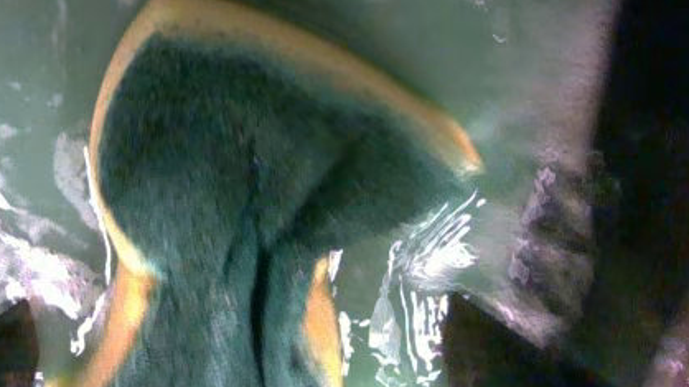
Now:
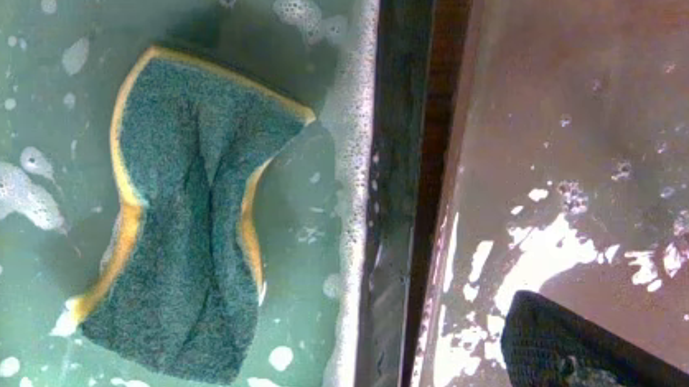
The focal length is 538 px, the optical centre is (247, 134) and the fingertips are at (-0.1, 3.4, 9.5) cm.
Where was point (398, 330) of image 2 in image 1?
out of view
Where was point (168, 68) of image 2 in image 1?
[191, 57]
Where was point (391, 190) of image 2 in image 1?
[619, 256]
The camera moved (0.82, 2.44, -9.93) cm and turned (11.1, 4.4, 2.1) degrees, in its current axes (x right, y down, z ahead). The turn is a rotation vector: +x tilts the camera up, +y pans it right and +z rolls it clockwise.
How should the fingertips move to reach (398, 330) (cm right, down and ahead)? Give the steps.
In image 1: out of view, so can't triangulate
Depth by eye ≈ 22.4 cm
Right of the camera = (x − centre x) × depth / focal length = (398 − 247) × 22.4 / 538 = 6.3 cm
Down from the camera = (y − centre y) × depth / focal length = (330 − 134) × 22.4 / 538 = 8.2 cm
Offset = (right, down, depth) − fingertips = (6.3, 8.2, 22.4) − (-0.1, 3.4, 9.5) = (6.4, 4.8, 12.9) cm
Between the fingers? no
